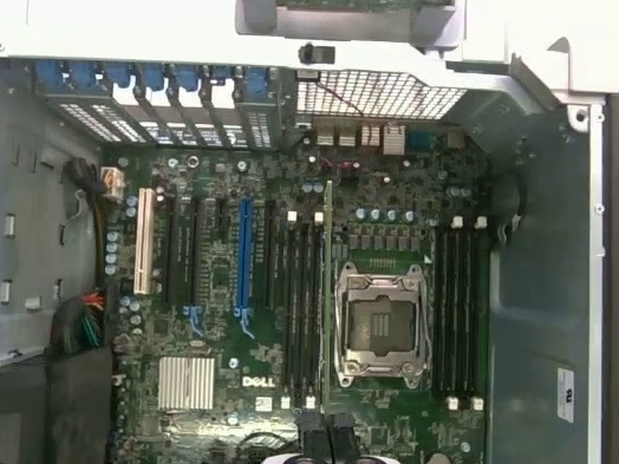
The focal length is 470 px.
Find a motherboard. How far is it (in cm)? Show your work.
Position in the image: (299, 279)
Edges: (118, 309), (486, 298)
Size in pixels = √((486 − 118)² + (309 − 298)²) = 368 px
Actual size ≈ 30.3 cm
Distance from the camera = focal length × actual size ÷ size in pixels = 470 × 30.3 ÷ 368 = 38.7 cm
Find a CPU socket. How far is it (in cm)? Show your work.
Position in the image: (380, 308)
Edges: (381, 375), (383, 275)
Size in pixels = √((383 − 381)² + (375 − 275)²) = 100 px
Actual size ≈ 8.3 cm
Distance from the camera = focal length × actual size ÷ size in pixels = 470 × 8.3 ÷ 100 = 39.0 cm
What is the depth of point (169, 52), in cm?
24.3
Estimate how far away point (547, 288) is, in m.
0.301
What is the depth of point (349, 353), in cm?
38.3
